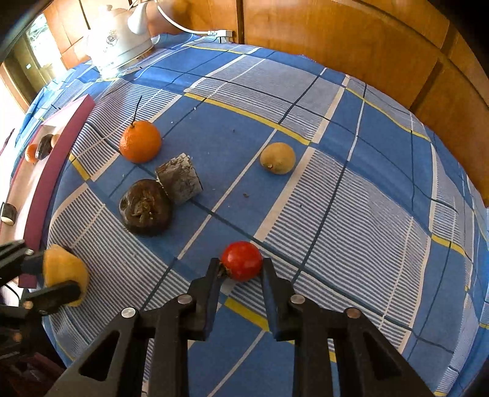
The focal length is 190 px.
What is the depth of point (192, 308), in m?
0.07
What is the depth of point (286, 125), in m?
0.17
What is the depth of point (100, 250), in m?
0.13
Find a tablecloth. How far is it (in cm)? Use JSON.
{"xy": [351, 214], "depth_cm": 13.9}
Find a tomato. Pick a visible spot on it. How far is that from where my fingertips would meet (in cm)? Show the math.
Where the fingertips would meet: pixel (242, 264), depth ≈ 12.9 cm
Tomato: pixel (241, 260), depth ≈ 10.8 cm
Forward = object depth − fingertip depth = 10.8 − 12.9 = -2.1 cm
Right of the fingertips ≈ 0.0 cm
Down from the fingertips ≈ -0.9 cm
Total distance = √(forward² + right² + down²) = √((-2.1)² + 0.0² + (-0.9)²) = 2.3 cm
